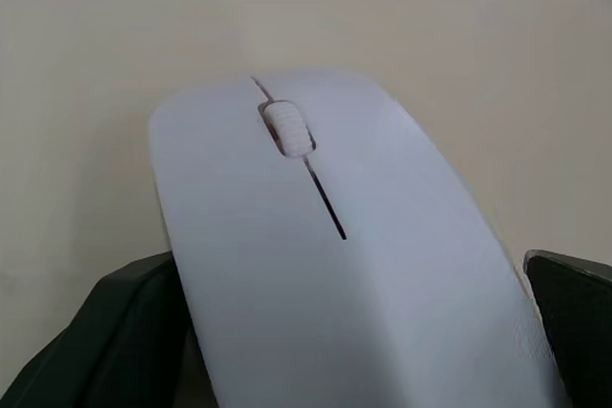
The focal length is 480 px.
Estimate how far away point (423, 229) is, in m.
0.087
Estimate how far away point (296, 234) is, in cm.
8.2
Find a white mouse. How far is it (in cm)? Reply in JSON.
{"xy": [372, 343], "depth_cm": 7.3}
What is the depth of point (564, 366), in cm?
8.9
